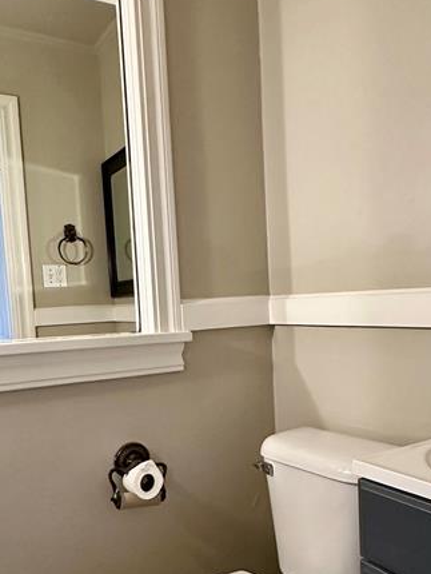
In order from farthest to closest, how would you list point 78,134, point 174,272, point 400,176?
point 78,134, point 174,272, point 400,176

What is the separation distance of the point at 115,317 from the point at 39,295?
10.7 inches

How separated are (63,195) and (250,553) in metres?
1.31

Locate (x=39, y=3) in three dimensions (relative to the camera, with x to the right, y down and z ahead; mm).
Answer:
(-495, -795, 1816)

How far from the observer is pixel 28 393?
148 cm

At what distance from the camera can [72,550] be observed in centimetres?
150

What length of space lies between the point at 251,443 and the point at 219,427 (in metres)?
0.13

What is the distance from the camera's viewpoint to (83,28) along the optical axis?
1869mm

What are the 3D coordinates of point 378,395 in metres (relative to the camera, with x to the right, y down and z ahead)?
(0.42, 0.28, 1.44)

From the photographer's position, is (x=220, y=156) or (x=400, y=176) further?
(x=220, y=156)

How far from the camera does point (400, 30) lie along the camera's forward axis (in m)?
1.39

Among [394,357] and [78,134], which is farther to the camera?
[78,134]

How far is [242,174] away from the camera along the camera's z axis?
71.4 inches

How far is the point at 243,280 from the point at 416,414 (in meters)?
0.68

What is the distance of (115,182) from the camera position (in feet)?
6.10

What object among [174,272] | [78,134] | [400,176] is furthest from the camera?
[78,134]

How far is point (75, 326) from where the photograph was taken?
180cm

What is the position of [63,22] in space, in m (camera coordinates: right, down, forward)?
(-0.45, -0.77, 1.88)

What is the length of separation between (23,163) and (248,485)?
1.26 metres

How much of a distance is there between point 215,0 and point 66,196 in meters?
0.75

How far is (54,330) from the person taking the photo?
1.75m

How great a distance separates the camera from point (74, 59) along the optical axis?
1.99 m

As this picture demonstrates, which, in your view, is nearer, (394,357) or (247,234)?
(394,357)
